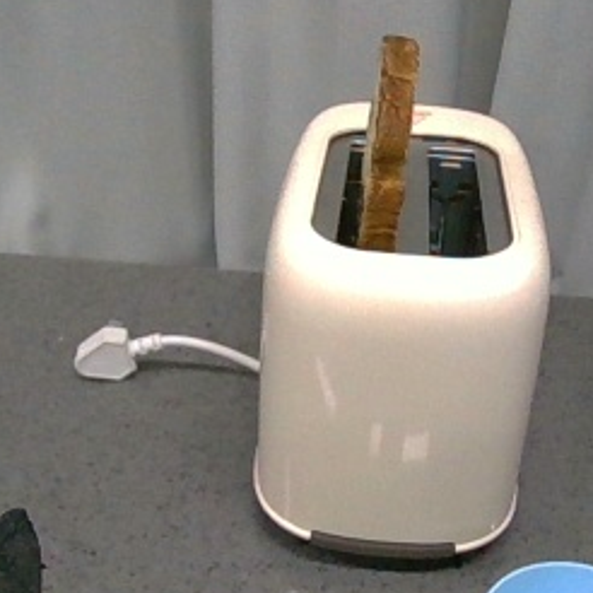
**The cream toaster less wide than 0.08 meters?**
No

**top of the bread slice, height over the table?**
Around 0.244 meters

